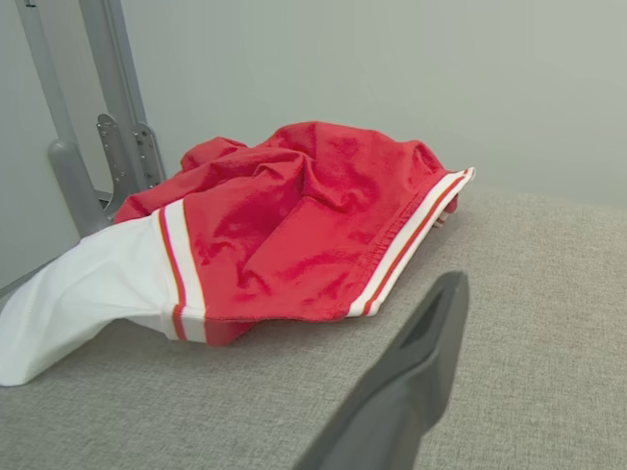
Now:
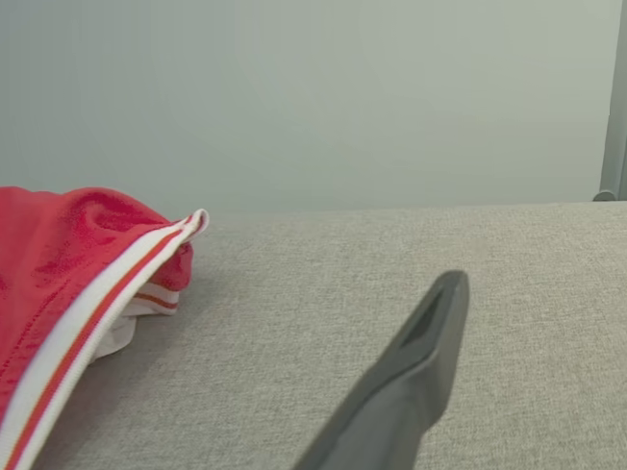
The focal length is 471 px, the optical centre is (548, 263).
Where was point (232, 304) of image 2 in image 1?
[473, 229]
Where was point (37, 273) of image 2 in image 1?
[407, 180]
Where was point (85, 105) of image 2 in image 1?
[335, 81]
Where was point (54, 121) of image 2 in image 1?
[310, 88]
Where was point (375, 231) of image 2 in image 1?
[553, 207]
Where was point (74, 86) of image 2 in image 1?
[333, 66]
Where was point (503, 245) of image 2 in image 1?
out of view
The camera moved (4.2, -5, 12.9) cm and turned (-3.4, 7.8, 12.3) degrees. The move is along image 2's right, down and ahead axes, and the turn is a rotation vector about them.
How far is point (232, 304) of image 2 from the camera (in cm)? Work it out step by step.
In image 1: (473, 229)
Lens distortion: small
Without the rotation = (473, 229) rotated by (3.4, -7.8, -12.3) degrees = (396, 224)
Shift in x = 396 - 232 = 164 px
Pixels from centre = 396 - 548 = -152 px
Depth = (focal length * move right - pixels from centre * move ahead) / shift = (471 * 4.2 - (-152) * 12.9) / 164 = (1978.2 - (-1960.8)) / 164 = 3939 / 164 = 24.0 cm
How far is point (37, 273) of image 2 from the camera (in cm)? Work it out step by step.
In image 1: (407, 180)
Lens distortion: too large to triangulate
Depth ≈ 16.5 cm
